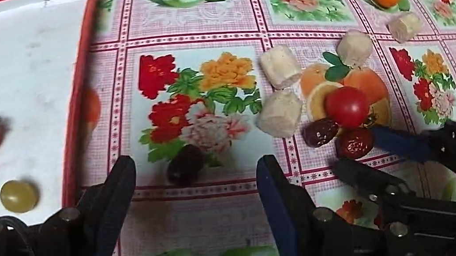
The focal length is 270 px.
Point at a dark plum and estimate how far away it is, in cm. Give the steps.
Pixel: (184, 162)
Endpoints: (176, 185), (195, 146)
Span in the image = √((195 − 176)² + (185 − 146)²) = 43 px
Physical span ≈ 2.7 cm
Depth = focal length × physical span / span in the image = 270 × 2.7 / 43 = 17.0 cm
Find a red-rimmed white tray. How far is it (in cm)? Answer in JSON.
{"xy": [81, 51], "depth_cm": 18.5}
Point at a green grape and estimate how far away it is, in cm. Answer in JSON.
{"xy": [19, 196], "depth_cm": 14.0}
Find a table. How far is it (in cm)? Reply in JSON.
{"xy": [207, 34], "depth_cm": 22.6}
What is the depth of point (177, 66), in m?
0.211
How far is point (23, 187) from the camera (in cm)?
14.5
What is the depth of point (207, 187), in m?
0.165
